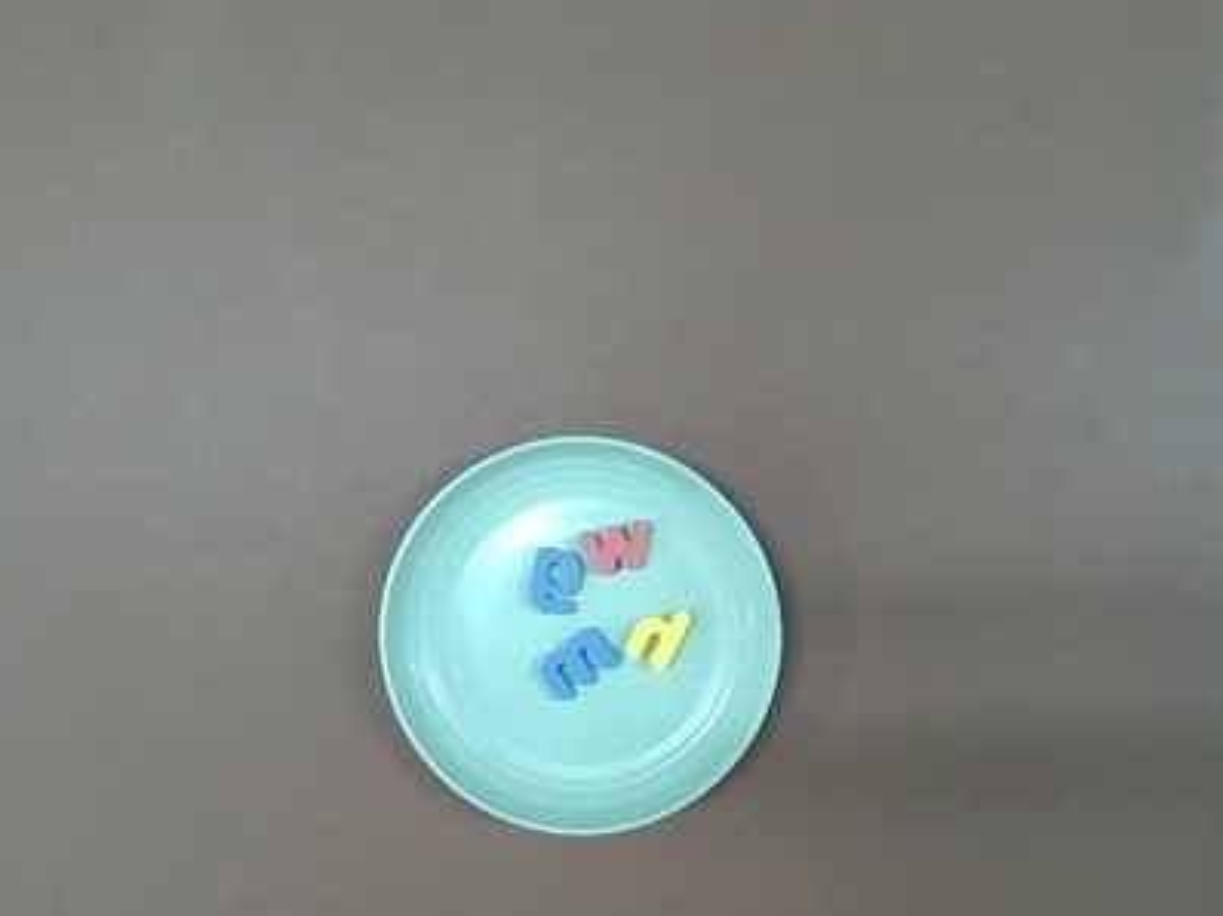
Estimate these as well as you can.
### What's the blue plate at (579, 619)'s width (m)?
0.200 m

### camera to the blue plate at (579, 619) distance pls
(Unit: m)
0.611 m

